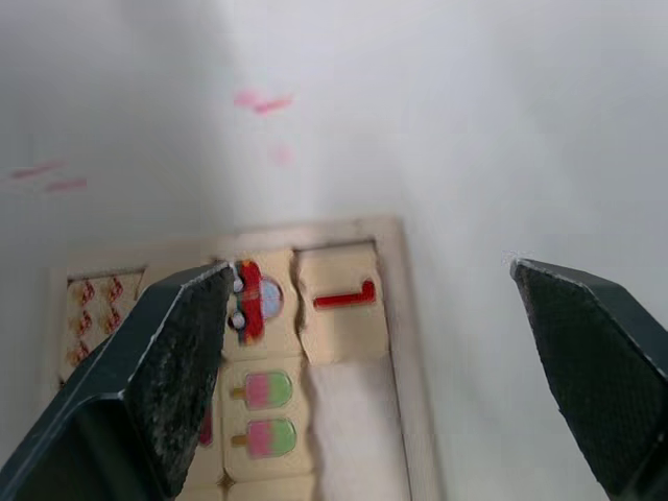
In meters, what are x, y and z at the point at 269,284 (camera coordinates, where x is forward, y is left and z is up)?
(0.142, 0.022, -0.012)

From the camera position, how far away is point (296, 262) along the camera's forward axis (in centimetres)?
14.4

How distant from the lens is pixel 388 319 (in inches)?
5.40

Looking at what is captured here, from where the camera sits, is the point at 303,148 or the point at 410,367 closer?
the point at 410,367

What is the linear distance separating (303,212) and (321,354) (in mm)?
52

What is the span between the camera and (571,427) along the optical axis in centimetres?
7.9

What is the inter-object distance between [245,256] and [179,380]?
79 millimetres

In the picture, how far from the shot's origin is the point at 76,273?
0.152 meters

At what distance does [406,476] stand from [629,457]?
75 mm

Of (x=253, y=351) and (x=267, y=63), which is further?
(x=267, y=63)

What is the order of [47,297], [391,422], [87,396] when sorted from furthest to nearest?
1. [47,297]
2. [391,422]
3. [87,396]

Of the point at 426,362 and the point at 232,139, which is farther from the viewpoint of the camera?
the point at 232,139

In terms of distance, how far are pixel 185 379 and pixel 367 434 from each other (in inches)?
2.96

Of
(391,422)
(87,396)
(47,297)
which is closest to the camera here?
(87,396)

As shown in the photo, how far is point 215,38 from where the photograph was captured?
0.582 feet

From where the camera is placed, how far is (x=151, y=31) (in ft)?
0.595

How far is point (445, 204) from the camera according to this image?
0.148 metres

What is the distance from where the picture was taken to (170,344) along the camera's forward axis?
0.068 meters

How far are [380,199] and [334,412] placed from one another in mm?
75

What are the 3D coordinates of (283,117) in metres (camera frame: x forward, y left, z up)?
(0.164, 0.021, 0.053)

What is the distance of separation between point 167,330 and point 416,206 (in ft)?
0.341

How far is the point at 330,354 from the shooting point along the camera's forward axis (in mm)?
134

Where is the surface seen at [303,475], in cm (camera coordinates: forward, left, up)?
(12.5, 1.0, -6.9)
